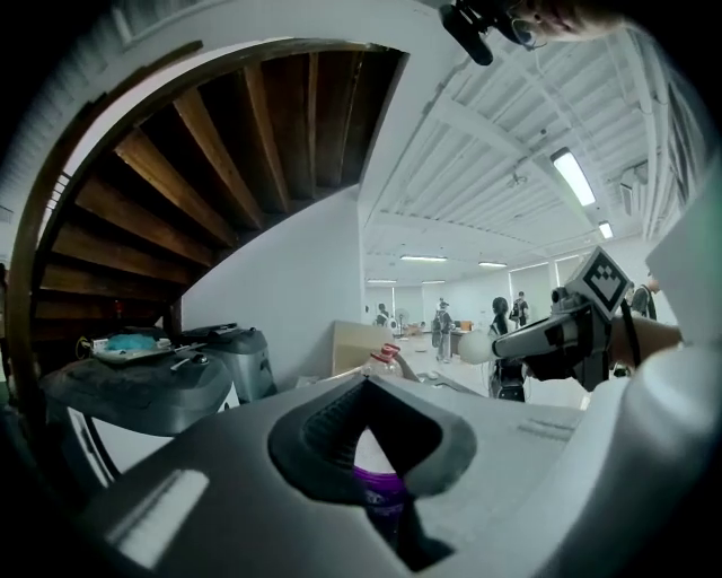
- Compute the depth of point (371, 313) in camera coordinates. A rough figure will do. Spell it out.
- Five hundred one centimetres.
- I want the one farther from the camera, point (226, 335) or point (504, 227).
- Point (504, 227).
- Camera distance of point (360, 242)? A rough figure will do. Spell it out.
- One hundred sixty-five centimetres.
- Quick one: depth of point (290, 241)? A rough figure will do. Spell it out.
- One hundred forty-one centimetres.
